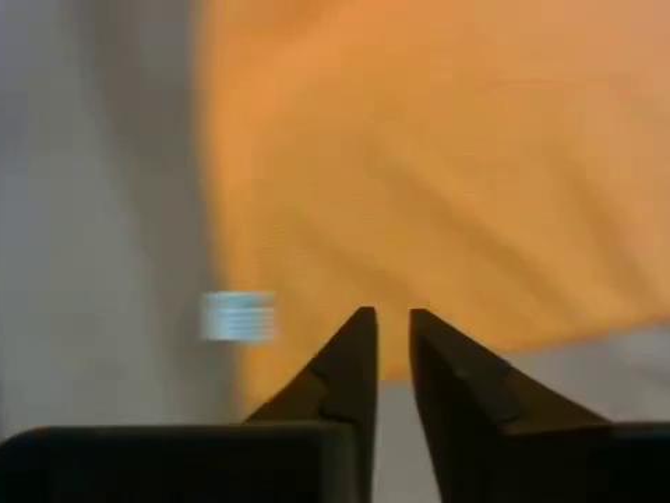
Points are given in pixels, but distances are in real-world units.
Straight-line distance, point [225, 221] to point [384, 361]? 9.9 cm
What's the distance to the orange towel @ [503, 168] from the camera position? 23.6 cm
Can you tell how far point [331, 115] is from the camera? 24.1 cm
Tell me if point [384, 361] is farther away than point [141, 83]. nope
Tell me the distance from the camera to point [462, 49]. 25.7 cm
Depth of point [154, 319] from the viewer? 20.2 cm
